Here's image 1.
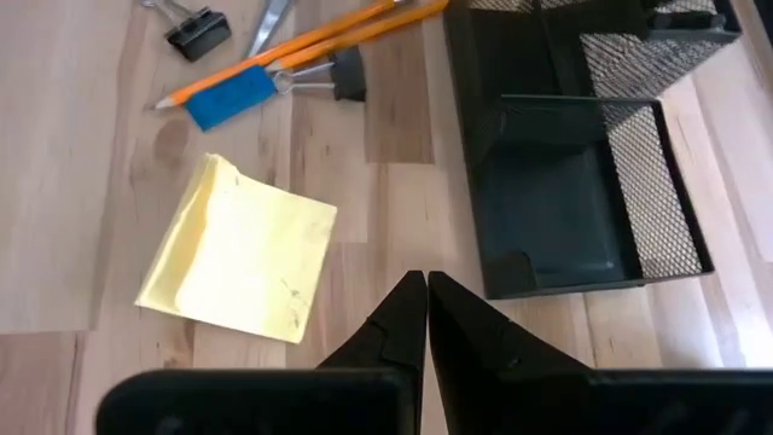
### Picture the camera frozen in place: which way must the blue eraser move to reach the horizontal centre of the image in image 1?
right

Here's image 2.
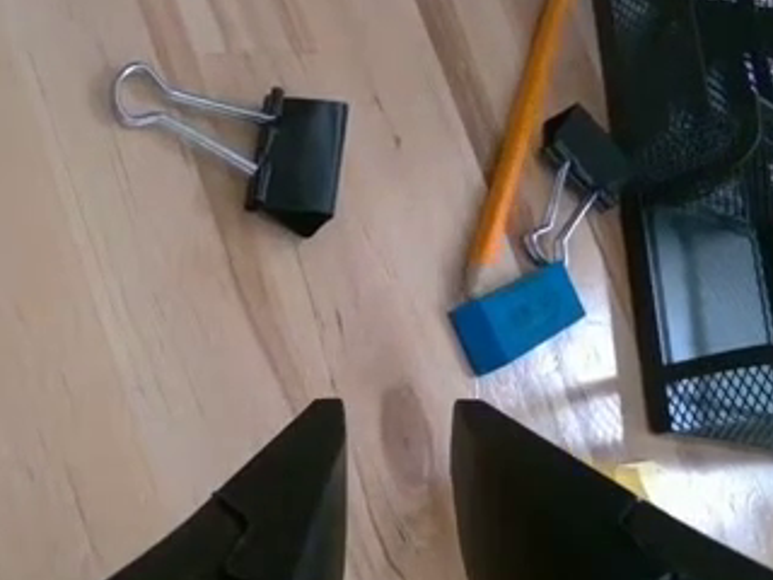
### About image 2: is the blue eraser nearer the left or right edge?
right

